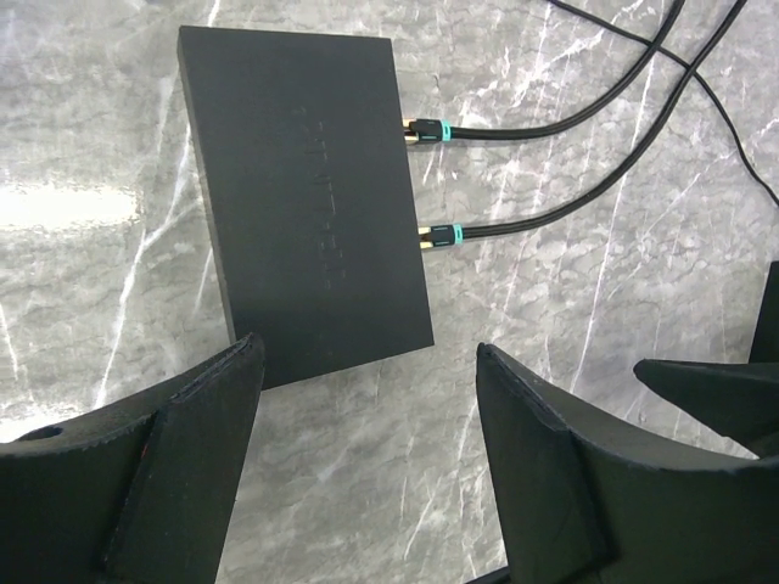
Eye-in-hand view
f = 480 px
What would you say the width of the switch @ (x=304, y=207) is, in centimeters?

I'd say 9.8 centimeters.

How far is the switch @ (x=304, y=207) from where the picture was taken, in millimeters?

That's 217 millimeters.

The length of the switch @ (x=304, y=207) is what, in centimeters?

around 15.5 centimeters

